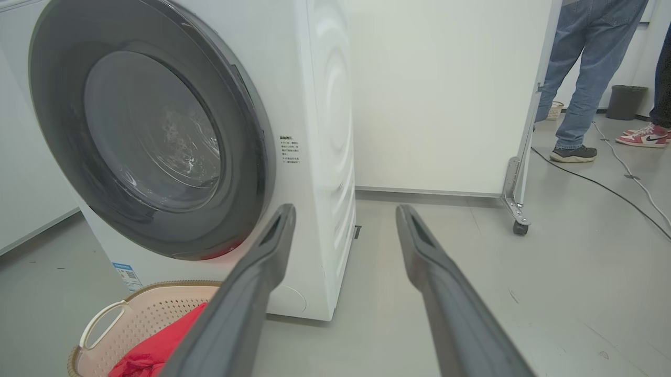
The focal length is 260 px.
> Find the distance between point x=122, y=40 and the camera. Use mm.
About 356 millimetres.
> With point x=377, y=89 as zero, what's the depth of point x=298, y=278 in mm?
About -335 millimetres.
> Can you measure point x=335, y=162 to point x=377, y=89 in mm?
About 444 millimetres.
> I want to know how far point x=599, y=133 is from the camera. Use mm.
About 1743 millimetres.
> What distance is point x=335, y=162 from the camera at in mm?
About 577 millimetres.
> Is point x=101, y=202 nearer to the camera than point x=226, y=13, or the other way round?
Point x=226, y=13.
